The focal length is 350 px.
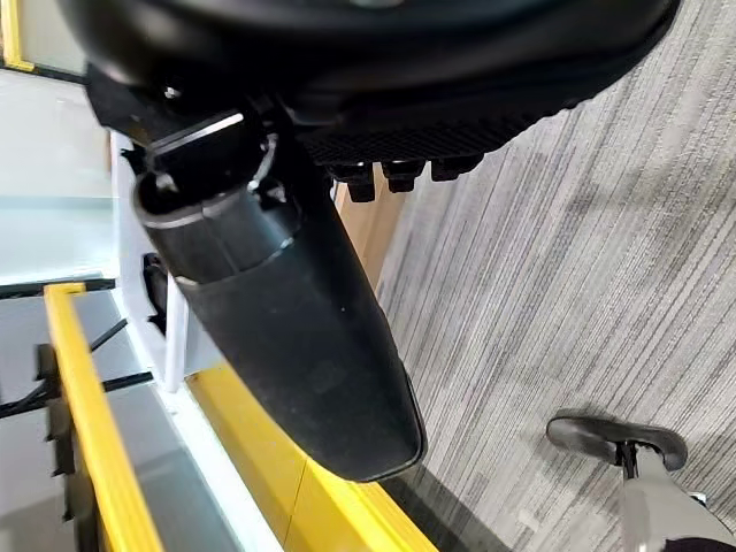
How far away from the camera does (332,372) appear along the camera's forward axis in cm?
7.0

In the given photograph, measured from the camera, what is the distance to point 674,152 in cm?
49.2

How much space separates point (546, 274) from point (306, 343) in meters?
0.651

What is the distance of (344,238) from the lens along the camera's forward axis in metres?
0.071

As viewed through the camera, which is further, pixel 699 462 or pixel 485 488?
pixel 485 488

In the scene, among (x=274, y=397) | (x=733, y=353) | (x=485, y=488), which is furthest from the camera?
(x=485, y=488)

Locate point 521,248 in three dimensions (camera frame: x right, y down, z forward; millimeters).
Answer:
(289, -71, 650)

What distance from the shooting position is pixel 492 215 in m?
0.681

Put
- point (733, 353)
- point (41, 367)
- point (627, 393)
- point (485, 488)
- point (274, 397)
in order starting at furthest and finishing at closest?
1. point (41, 367)
2. point (485, 488)
3. point (627, 393)
4. point (733, 353)
5. point (274, 397)

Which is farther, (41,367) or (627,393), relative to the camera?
(41,367)

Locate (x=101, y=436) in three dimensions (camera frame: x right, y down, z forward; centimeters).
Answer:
(-51.2, 28.9, 66.7)

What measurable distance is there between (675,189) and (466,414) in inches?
21.62

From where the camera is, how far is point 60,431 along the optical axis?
78.9 cm

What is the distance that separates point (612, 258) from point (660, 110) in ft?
0.716

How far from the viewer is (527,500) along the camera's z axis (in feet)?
2.244

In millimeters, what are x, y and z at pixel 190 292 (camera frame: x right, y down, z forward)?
(-32, 1, 63)

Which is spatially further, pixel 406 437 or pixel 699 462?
pixel 699 462

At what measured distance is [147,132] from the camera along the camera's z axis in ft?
0.198

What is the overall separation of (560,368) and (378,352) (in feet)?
2.171

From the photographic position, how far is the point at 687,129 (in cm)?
48.1

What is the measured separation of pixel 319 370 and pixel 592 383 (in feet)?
2.200

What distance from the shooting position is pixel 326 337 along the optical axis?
0.220ft

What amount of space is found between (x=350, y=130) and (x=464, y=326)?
0.723 meters
